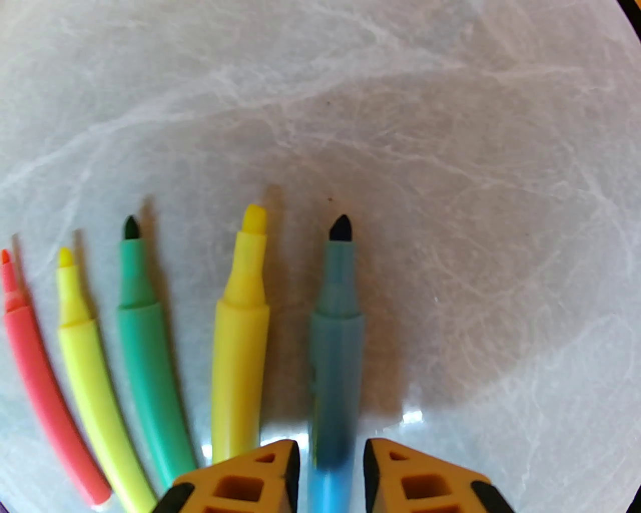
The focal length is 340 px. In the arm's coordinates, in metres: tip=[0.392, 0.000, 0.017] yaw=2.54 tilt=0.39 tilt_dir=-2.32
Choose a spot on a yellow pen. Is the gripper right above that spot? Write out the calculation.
Yellow pen: at (81, 346)
Where the gripper would land: (330, 442)
Offset right in the picture ≈ -0.081 m
Offset up in the picture ≈ 0.027 m
Picture right, in the arm's axes = (cos(yaw), sin(yaw)) = (cos(2.54), sin(2.54)) = (-0.824, 0.566)
Picture up, in the arm's axes = (-sin(yaw), cos(yaw)) = (-0.566, -0.824)
Move = offset right · picture right + offset up · picture up = -0.081 · (-0.824, 0.566) + 0.027 · (-0.566, -0.824) = (0.051, -0.068) m
New position = tip + move = (0.392, 0.000) + (0.051, -0.068) = (0.443, -0.068) m
Length of the move = √(0.051² + (-0.068)²) = 0.085 m
Lined up (within 0.02 m)? 0.085 ≥ 0.02, so no
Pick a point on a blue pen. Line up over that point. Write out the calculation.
Blue pen: at (337, 330)
Where the gripper would land: (330, 442)
Offset right in the picture ≈ 0.001 m
Offset up in the picture ≈ 0.035 m
Picture right, in the arm's axes = (cos(yaw), sin(yaw)) = (cos(2.54), sin(2.54)) = (-0.824, 0.566)
Picture up, in the arm's axes = (-sin(yaw), cos(yaw)) = (-0.566, -0.824)
Move = offset right · picture right + offset up · picture up = 0.001 · (-0.824, 0.566) + 0.035 · (-0.566, -0.824) = (-0.021, -0.028) m
New position = tip + move = (0.392, 0.000) + (-0.021, -0.028) = (0.371, -0.028) m
Length of the move = √((-0.021)² + (-0.028)²) = 0.035 m
Lined up already (within 0.02 m)? 0.035 ≥ 0.02, so no
